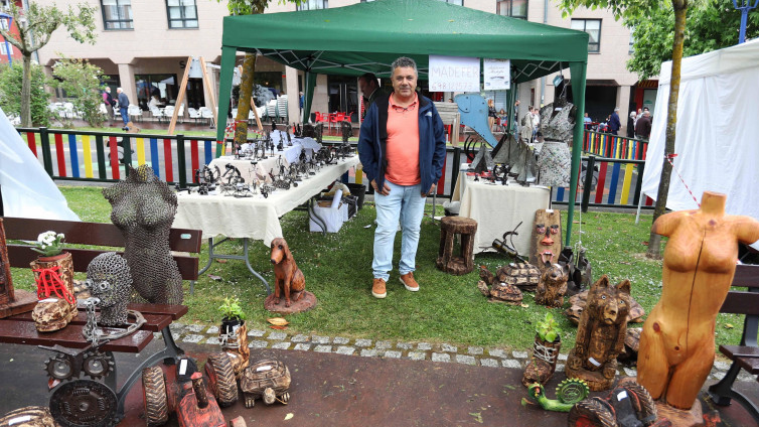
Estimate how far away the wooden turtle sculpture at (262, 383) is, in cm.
290.4
